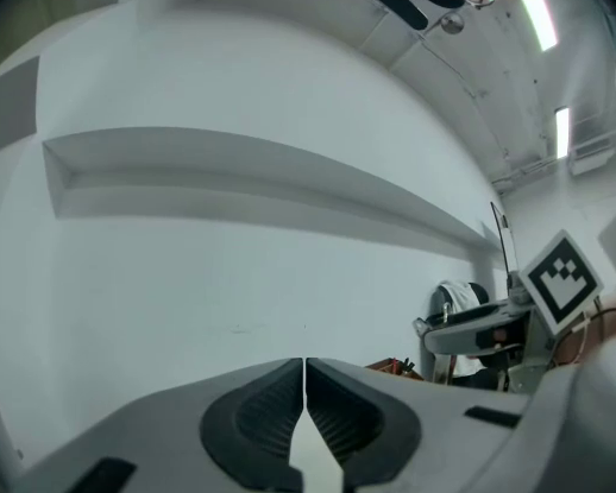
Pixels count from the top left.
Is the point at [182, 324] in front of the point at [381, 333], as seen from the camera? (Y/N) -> Y
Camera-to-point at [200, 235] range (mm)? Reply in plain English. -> Close to 436 millimetres.
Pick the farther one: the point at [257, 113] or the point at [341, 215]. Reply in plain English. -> It's the point at [341, 215].
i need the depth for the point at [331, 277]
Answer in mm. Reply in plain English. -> About 574 millimetres from the camera.
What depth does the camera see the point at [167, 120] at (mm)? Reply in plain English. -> Looks like 310 millimetres.
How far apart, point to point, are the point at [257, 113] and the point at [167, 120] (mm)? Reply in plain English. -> I'd say 227 millimetres.
